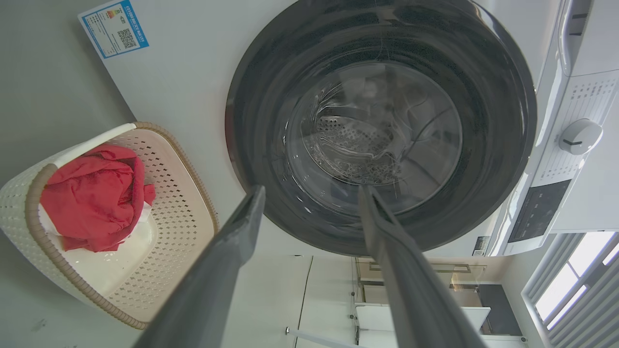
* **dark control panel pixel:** 536,210
